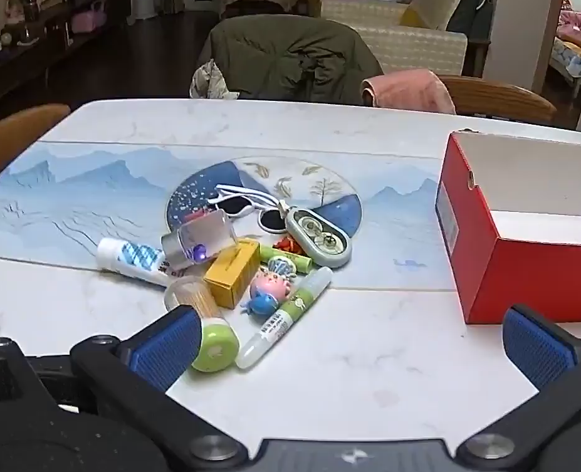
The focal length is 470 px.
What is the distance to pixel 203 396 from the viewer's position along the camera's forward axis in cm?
37.7

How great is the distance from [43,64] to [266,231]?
3.213 meters

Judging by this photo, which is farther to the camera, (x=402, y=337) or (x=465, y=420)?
(x=402, y=337)

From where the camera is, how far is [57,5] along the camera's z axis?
3204mm

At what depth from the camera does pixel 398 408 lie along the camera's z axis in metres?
0.368

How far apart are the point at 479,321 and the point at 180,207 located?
1.253ft

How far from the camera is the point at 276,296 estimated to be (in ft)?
1.443

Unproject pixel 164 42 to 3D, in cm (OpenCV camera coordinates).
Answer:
(-114.5, -165.7, 376.8)

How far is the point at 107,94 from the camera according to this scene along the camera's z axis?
9.373ft

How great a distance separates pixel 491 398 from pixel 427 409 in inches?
2.43

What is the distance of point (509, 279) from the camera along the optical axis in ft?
1.297

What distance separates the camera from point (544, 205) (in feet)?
1.907

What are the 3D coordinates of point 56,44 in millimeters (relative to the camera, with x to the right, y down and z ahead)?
(-1849, -1399, 3070)

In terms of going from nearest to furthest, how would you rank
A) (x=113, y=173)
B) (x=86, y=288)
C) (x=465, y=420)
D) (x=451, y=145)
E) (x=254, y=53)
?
1. (x=465, y=420)
2. (x=86, y=288)
3. (x=451, y=145)
4. (x=113, y=173)
5. (x=254, y=53)

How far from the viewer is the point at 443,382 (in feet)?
1.271

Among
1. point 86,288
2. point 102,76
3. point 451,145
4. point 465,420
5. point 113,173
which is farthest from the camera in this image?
point 102,76

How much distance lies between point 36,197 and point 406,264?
0.511 m

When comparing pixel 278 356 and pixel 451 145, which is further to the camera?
pixel 451 145

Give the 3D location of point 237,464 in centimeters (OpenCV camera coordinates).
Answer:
(-0.8, 3.3, 6.2)

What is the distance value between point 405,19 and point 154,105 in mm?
2278

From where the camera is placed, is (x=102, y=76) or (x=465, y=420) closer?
(x=465, y=420)

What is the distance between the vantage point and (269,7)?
3338mm

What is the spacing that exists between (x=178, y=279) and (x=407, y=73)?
675 mm
